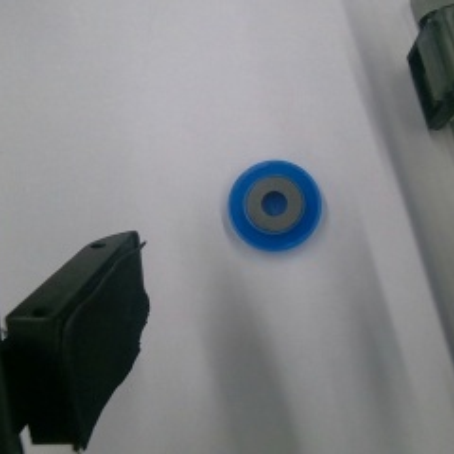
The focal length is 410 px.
(1) check: width of the small blue disc at pixel 275,197 < 16 mm? Reply YES or NO.
Solution: NO.
